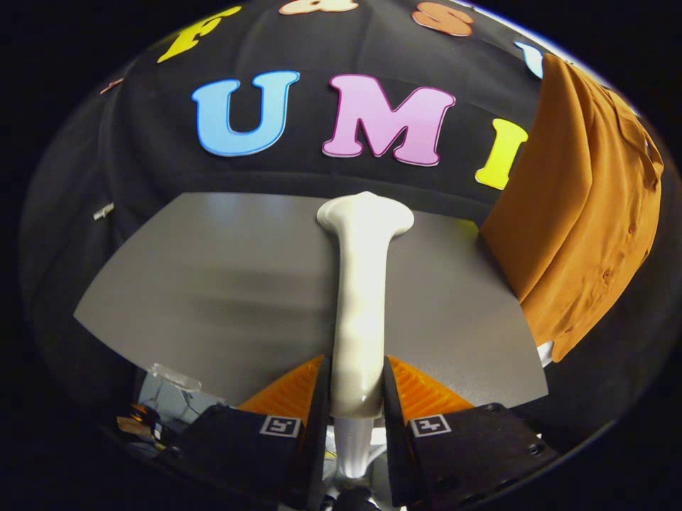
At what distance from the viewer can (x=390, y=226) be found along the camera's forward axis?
9.85 inches

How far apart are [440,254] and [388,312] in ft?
0.39

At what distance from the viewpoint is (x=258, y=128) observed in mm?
522

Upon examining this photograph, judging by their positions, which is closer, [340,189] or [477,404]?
[477,404]

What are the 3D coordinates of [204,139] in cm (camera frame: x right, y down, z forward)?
(-40.9, -39.7, 51.7)

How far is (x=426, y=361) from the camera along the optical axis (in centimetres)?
15.2

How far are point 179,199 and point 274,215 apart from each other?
203 millimetres

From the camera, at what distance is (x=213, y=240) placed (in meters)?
0.25

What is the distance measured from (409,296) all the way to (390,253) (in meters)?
0.07

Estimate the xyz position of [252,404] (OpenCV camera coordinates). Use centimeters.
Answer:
(-4.1, 7.5, 7.7)

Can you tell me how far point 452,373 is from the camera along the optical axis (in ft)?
0.46

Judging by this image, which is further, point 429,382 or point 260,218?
point 260,218

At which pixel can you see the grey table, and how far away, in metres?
[210,283], 0.198 metres

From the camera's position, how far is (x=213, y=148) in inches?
21.45

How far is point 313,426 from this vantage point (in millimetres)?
65

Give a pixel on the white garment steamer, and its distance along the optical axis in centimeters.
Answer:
[361, 283], 17.6 centimeters

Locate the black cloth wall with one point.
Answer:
[132, 163]

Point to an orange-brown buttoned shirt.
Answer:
(580,206)

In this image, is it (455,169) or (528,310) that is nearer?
(528,310)

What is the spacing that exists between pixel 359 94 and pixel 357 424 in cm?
70.5

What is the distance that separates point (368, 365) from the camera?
0.12 metres
